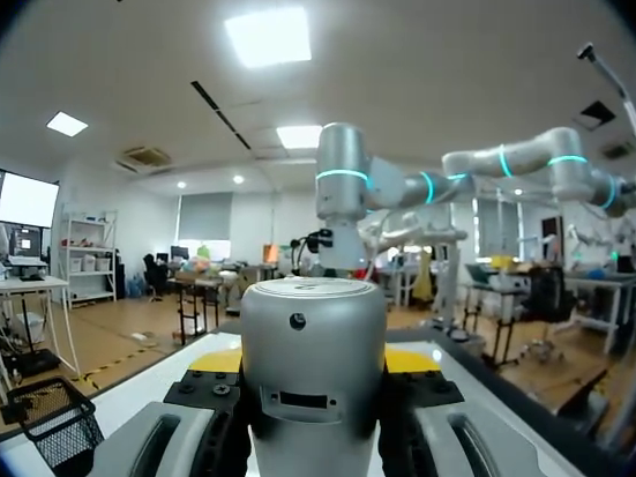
Looking at this photo, is point (203, 135) farther from the camera than point (120, 170)?
No.
How far is point (260, 123) from me, looking through this camera? No need to be exact.
Approximately 2.8 m.
Say whether point (217, 224) sits closer to the lens than point (403, 158) does.
No.
From the camera, how far is point (397, 287)? No need to be exact.
Approximately 4.5 m.
What is the true 3D distance from point (203, 135) to point (120, 170)? No need to be exact.
Approximately 2.4 m.
need distance point (403, 158) to point (260, 123)
No need to be exact.
Approximately 2.4 m.
How far are point (217, 224) and point (126, 127) from each other? No need to be exact.
Approximately 3.2 m.
Give the depth of point (126, 127) relative to the camera. No need to be exact.
Approximately 2.3 m.
